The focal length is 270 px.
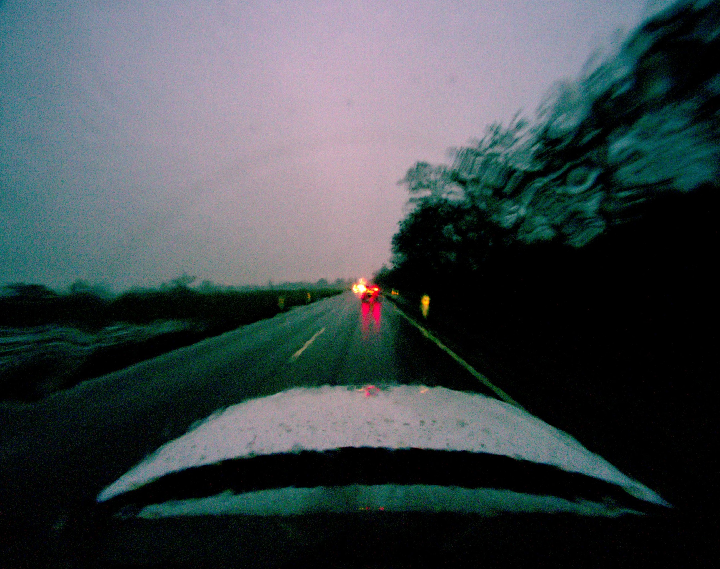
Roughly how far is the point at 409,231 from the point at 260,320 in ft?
69.6

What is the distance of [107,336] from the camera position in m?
15.2

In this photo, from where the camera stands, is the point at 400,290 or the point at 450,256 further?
the point at 400,290

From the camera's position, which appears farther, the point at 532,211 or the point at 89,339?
the point at 89,339

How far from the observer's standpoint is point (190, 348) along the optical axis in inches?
296

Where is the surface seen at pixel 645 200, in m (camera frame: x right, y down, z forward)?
(7.08, -2.05, 6.80)

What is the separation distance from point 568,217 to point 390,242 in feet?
66.3

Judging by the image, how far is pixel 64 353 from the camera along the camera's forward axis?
462 inches

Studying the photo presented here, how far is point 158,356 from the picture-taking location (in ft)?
21.5

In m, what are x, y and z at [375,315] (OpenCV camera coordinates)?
(0.98, 3.07, 25.50)

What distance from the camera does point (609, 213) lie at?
288 inches

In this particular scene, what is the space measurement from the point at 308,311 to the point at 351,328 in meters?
18.7

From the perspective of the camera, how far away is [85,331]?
1749 centimetres

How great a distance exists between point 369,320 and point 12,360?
2069 centimetres

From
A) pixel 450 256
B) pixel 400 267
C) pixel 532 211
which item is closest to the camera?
pixel 532 211

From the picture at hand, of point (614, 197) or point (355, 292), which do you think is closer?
point (614, 197)

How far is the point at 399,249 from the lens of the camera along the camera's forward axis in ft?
92.4

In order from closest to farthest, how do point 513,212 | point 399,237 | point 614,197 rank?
point 614,197
point 513,212
point 399,237

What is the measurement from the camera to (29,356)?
1133cm

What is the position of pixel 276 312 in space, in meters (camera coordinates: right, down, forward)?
(-5.87, 1.94, 17.88)

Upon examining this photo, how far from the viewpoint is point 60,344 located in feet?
44.1

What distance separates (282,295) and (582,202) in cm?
1672

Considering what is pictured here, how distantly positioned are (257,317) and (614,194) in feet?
51.0
